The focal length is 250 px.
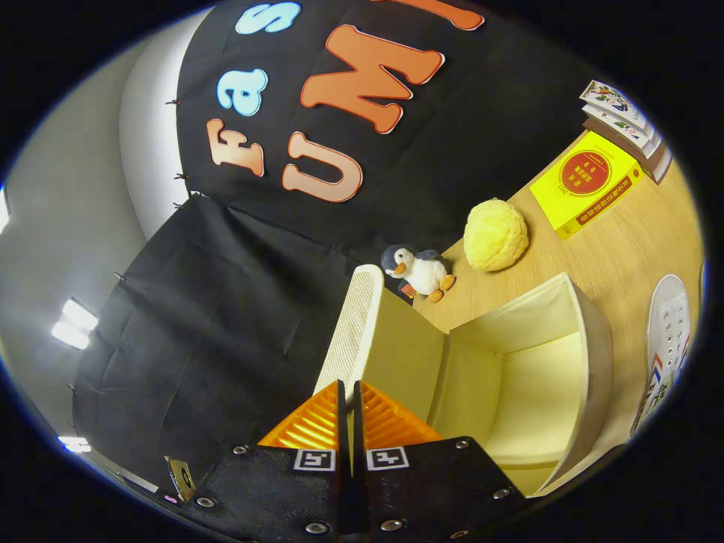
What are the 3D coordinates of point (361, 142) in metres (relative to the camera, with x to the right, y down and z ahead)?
(0.006, -0.449, 0.654)

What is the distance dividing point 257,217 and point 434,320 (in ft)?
3.095

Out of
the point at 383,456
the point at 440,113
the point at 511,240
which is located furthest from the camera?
the point at 440,113

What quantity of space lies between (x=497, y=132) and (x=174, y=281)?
1.285m

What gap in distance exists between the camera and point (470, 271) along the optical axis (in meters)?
0.642

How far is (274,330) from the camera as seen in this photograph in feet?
3.015

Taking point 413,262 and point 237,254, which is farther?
point 237,254

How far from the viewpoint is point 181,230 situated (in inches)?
36.41

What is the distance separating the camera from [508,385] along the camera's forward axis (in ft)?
1.029

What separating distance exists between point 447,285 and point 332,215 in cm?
55.3

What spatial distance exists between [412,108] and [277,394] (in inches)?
46.44

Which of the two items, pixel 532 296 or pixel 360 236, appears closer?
pixel 532 296

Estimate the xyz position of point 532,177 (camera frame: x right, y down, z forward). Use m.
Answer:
(0.509, -0.322, 0.553)

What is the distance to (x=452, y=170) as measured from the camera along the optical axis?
0.653 metres

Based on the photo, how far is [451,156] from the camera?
2.010 feet

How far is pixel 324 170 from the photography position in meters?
0.780

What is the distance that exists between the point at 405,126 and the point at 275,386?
1.101 meters

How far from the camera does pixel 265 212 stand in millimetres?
1048

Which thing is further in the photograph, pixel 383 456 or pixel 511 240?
pixel 511 240

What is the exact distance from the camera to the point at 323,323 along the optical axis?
101.6cm

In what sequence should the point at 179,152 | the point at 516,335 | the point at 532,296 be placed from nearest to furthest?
the point at 532,296
the point at 516,335
the point at 179,152

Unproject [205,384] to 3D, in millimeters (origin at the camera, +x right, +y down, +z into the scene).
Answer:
(-576, 478, 693)

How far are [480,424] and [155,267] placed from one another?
4.005ft
